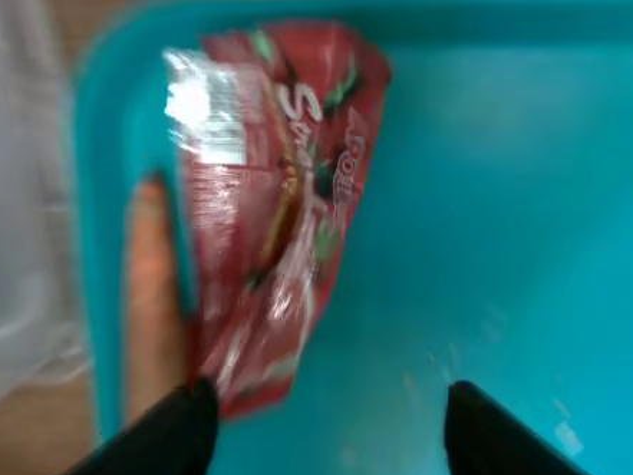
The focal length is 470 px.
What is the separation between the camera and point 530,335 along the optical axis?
0.159m

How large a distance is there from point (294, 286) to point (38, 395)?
15.0cm

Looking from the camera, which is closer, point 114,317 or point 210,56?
point 210,56

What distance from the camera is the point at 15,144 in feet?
0.592

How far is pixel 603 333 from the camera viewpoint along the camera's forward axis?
0.154 m

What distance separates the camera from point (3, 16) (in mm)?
164

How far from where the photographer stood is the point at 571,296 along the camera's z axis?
15.3 centimetres

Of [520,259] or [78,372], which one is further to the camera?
[78,372]

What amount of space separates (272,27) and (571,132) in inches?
3.79

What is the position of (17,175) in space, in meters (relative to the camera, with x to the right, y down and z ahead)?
(-0.116, -0.024, 0.184)

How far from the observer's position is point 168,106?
0.160 m

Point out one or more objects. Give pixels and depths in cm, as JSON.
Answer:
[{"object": "teal tray", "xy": [563, 191], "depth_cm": 14.6}, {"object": "red wrapper", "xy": [274, 221], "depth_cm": 13.9}]

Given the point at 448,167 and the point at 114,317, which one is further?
the point at 114,317

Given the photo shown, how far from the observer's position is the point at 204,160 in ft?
0.490

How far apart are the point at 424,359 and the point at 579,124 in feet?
0.309

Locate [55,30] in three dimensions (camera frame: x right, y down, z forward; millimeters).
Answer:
(-93, -74, 168)

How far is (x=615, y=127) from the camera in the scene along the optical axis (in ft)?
0.457

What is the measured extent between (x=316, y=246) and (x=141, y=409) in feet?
0.307
